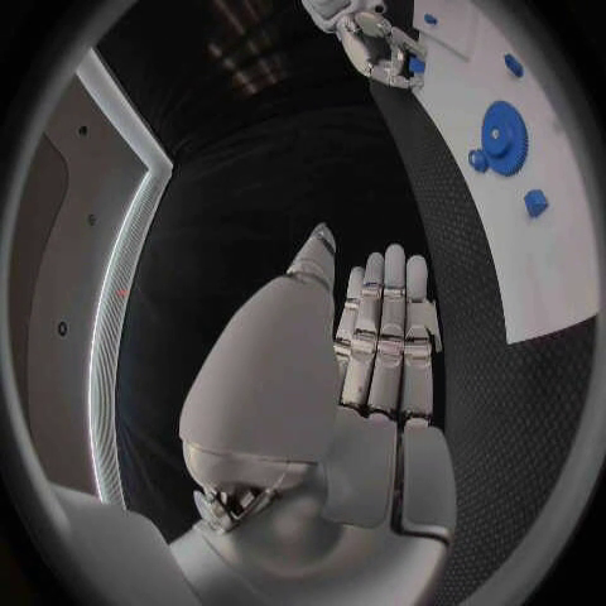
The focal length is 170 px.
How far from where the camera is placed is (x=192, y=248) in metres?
1.017

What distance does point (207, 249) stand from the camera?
96.8 cm

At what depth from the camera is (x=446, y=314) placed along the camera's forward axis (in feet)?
0.671

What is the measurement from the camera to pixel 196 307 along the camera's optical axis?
888mm

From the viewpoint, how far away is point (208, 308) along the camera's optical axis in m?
0.863

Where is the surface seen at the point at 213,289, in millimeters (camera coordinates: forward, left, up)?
(881, 508, 62)

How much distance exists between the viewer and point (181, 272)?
0.995 metres

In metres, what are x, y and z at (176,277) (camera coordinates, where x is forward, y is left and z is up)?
(0.997, 0.900, 0.148)

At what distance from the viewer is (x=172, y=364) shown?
2.735ft

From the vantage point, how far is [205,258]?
3.137 feet

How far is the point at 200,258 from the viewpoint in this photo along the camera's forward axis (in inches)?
38.22
